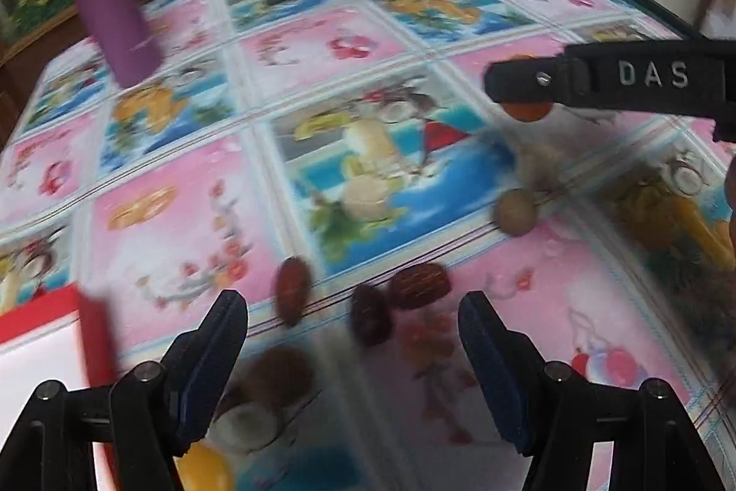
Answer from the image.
Judging by eye, the dates near column 370, row 320 are 14.6 cm from the camera.
The span of the dates near column 370, row 320 from edge to edge is 1.8 cm.
